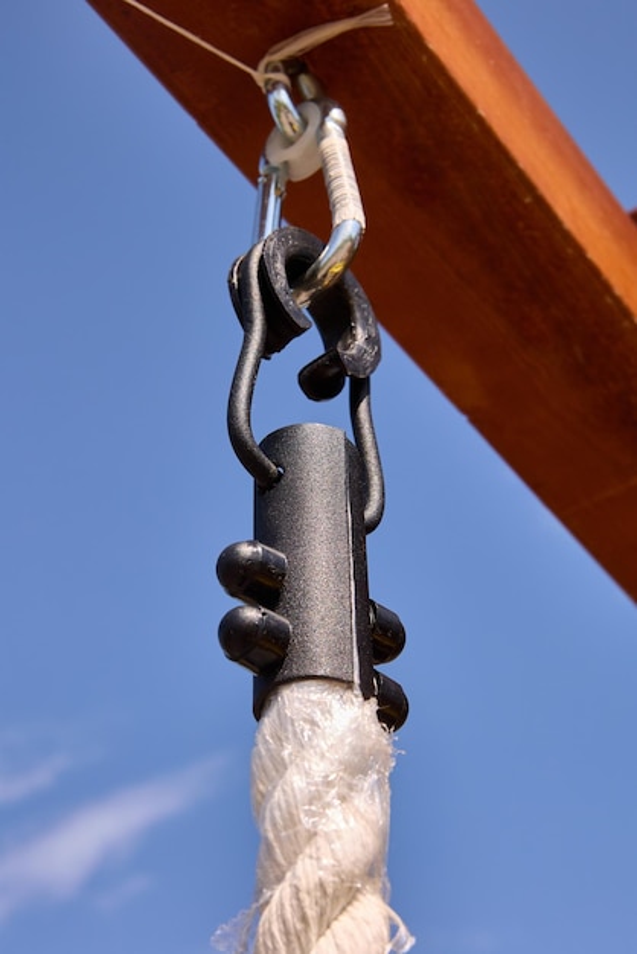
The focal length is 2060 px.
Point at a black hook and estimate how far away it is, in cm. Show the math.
Position in the image: (290, 323)
Edges: (275, 232), (369, 531)
Span in the image = √((369 − 275)² + (531 − 232)²) = 313 px
True span ≈ 7.0 cm
Depth = focal length × true span ÷ span in the image = 2060 × 7.0 ÷ 313 = 46.1 cm
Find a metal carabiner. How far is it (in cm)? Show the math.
Position in the image: (304, 162)
Edges: (297, 73), (328, 287)
Span in the image = √((328 − 297)² + (287 − 73)²) = 216 px
True span ≈ 5.9 cm
Depth = focal length × true span ÷ span in the image = 2060 × 5.9 ÷ 216 = 56.3 cm
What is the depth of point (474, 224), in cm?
73.2
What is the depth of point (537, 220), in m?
0.73
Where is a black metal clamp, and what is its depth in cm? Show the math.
Position in the image: (308, 494)
Edges: (294, 229), (317, 677)
Span in the image = √((317 − 294)² + (677 − 229)²) = 449 px
True span ≈ 9.4 cm
Depth = focal length × true span ÷ span in the image = 2060 × 9.4 ÷ 449 = 43.1 cm
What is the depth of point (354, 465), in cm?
44.7
